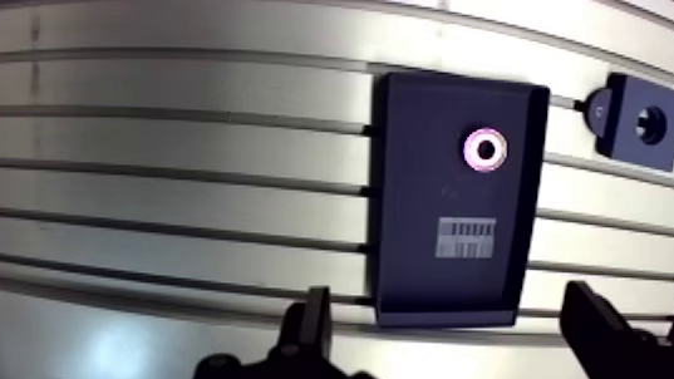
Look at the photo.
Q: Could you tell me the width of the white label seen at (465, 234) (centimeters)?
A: 3.4
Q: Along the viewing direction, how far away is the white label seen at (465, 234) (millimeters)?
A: 402
